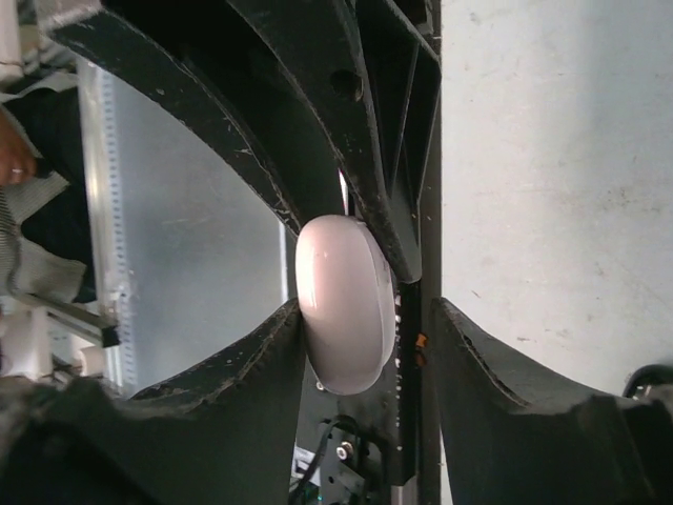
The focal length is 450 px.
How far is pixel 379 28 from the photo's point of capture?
126 mm

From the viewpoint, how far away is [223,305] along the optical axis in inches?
19.05

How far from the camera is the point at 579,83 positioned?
228mm

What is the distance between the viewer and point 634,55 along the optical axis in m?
0.210

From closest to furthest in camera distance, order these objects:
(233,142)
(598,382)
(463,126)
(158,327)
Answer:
(233,142), (598,382), (463,126), (158,327)

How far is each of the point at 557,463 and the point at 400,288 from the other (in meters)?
0.273

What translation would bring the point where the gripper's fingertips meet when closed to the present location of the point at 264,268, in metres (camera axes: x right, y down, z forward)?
(-0.076, -0.003, 0.278)

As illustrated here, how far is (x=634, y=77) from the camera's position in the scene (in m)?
0.211

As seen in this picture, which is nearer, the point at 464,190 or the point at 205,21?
the point at 205,21

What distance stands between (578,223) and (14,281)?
104.1cm

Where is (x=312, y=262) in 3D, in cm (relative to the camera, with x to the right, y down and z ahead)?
(-0.6, 0.3, 12.9)

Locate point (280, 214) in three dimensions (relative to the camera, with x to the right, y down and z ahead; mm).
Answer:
(-18, -13, 151)

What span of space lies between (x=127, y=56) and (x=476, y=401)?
0.108 metres

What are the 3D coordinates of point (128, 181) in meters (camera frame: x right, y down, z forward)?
(-0.270, -0.093, 0.612)

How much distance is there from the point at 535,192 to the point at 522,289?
5.8cm

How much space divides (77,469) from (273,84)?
0.128m

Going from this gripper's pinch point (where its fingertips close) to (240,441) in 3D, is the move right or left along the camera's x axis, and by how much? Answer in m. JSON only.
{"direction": "left", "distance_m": 0.026}

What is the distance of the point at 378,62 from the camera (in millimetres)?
139

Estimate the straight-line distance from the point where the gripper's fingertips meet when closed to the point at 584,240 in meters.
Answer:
0.153

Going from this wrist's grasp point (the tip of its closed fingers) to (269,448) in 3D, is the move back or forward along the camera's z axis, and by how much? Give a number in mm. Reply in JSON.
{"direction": "back", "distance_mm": 54}

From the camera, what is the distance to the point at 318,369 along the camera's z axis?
0.437ft

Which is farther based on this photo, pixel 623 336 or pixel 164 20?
pixel 623 336

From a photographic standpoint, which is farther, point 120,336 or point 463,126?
point 120,336

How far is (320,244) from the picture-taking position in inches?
5.07

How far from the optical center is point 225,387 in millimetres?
79

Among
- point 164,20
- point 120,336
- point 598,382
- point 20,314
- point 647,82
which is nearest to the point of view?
point 164,20

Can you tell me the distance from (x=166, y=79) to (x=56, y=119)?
2.985 feet
